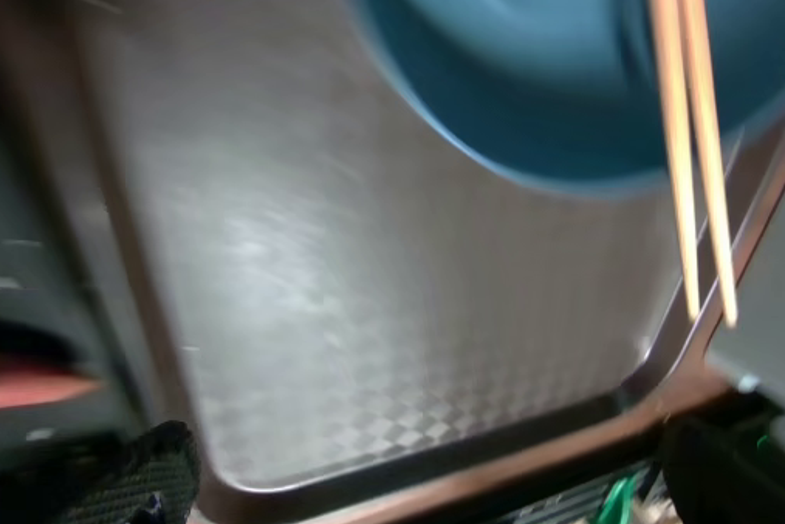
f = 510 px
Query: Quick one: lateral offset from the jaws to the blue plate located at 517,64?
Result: About 3.3 cm right, I think.
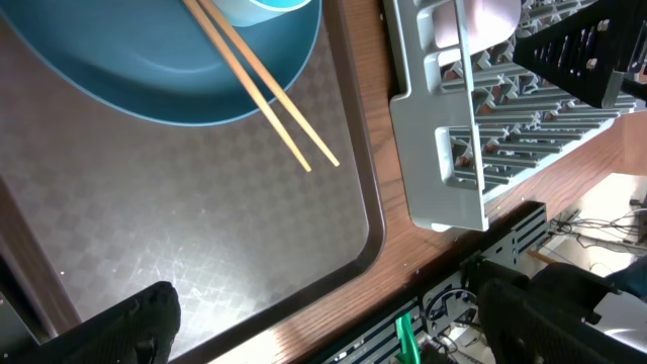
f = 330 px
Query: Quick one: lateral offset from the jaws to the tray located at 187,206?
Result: About 11.5 cm left, I think.
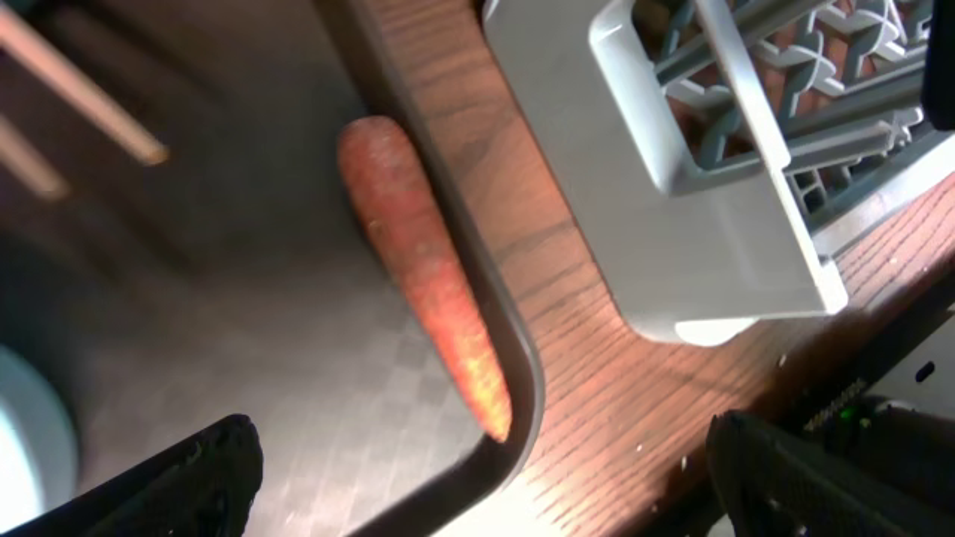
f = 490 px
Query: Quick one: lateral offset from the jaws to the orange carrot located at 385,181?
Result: About 3.2 cm left, I think.
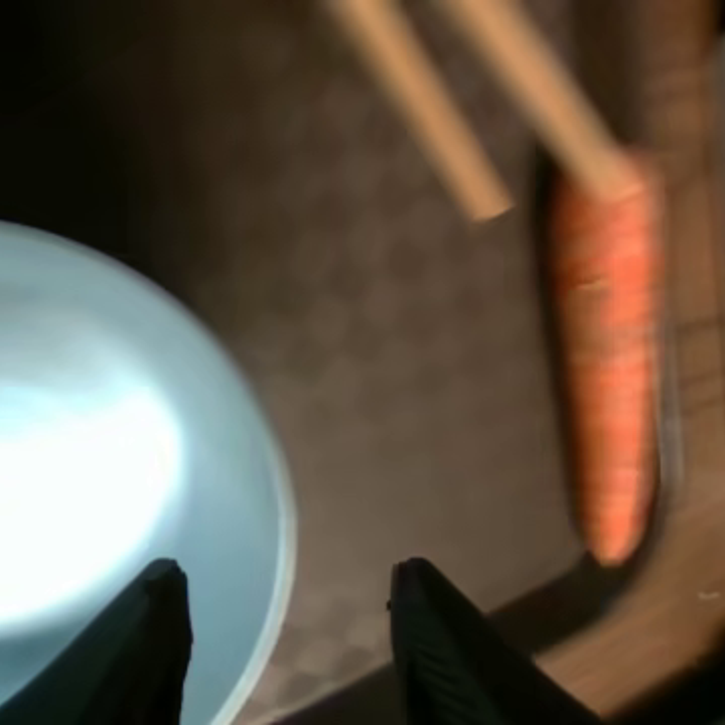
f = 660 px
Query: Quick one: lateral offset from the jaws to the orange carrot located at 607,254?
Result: About 8.8 cm right, I think.
